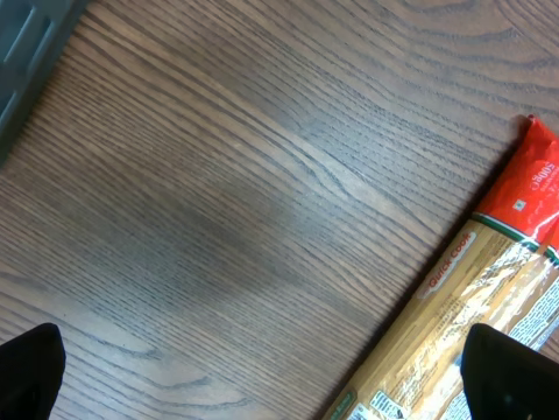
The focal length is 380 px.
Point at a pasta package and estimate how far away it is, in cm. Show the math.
Pixel: (542, 235)
Endpoints: (432, 269), (541, 345)
Apparent size = sqrt((541 - 432)^2 + (345 - 269)^2) = 133 px
Actual size: about 8.0 cm
Depth = focal length * actual size / apparent size = 380 * 8.0 / 133 = 22.9 cm
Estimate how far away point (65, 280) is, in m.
0.23
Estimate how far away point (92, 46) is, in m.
0.21
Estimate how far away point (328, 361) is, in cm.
25.1
